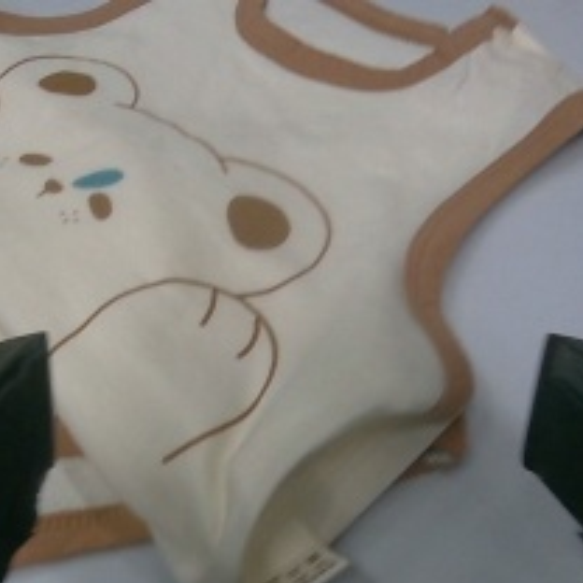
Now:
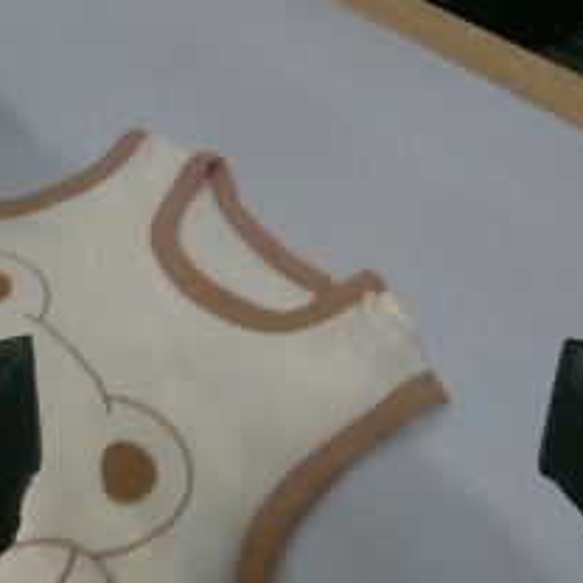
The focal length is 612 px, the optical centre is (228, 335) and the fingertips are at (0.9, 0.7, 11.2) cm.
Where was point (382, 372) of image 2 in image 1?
[530, 100]
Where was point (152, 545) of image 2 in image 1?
[299, 283]
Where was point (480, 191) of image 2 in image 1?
out of view
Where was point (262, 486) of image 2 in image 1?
[411, 222]
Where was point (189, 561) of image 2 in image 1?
[344, 292]
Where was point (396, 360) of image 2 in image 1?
[546, 84]
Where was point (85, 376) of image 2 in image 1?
[193, 145]
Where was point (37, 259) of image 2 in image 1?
[118, 59]
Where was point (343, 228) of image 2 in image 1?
out of view
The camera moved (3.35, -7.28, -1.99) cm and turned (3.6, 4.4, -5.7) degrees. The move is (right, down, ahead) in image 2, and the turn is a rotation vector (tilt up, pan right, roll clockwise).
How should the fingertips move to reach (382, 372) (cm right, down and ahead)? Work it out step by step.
In image 1: (530, 100)
Lens distortion: small
With the camera's turn undone = (530, 100) rotated by (-3.6, -4.4, 5.7) degrees = (487, 177)
Disparity in y = 177 − 372 = -195 px
Pixels from centre = 177 − 335 = -158 px
Depth = (focal length × move down − pixels from centre × move ahead) / disparity = (612 × (-7.28) − (-158) × (-1.99)) / (-195) = (-4455.36 − 314.42) / (-195) = -4769.78 / (-195) = 24.5 cm
Right of the camera = (x − centre x) × depth / focal length = (382 − 228) × 24.5 / 612 = 6.2 cm
Down from the camera = (y − centre y) × depth / focal length = (372 − 335) × 24.5 / 612 = 1.5 cm
Offset = (right, down, depth) − fingertips = (6.2, 1.5, 24.5) − (0.9, 0.7, 11.2) = (5.3, 0.8, 13.3) cm
If I closed now, would that point be between the fingertips? no
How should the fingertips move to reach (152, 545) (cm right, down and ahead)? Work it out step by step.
In image 1: (299, 283)
Lens distortion: small
With the camera's turn undone = (299, 283) rotated by (-3.6, -4.4, 5.7) degrees = (254, 327)
Disparity in y = 327 − 545 = -218 px
Pixels from centre = 327 − 335 = -8 px
Depth = (focal length × move down − pixels from centre × move ahead) / disparity = (612 × (-7.28) − (-8) × (-1.99)) / (-218) = (-4455.36 − 15.92) / (-218) = -4471.28 / (-218) = 20.5 cm
Right of the camera = (x − centre x) × depth / focal length = (152 − 228) × 20.5 / 612 = -2.5 cm
Down from the camera = (y − centre y) × depth / focal length = (545 − 335) × 20.5 / 612 = 7.0 cm
Offset = (right, down, depth) − fingertips = (-2.5, 7.0, 20.5) − (0.9, 0.7, 11.2) = (-3.4, 6.3, 9.3) cm
If I closed now, would that point be between the fingertips? no
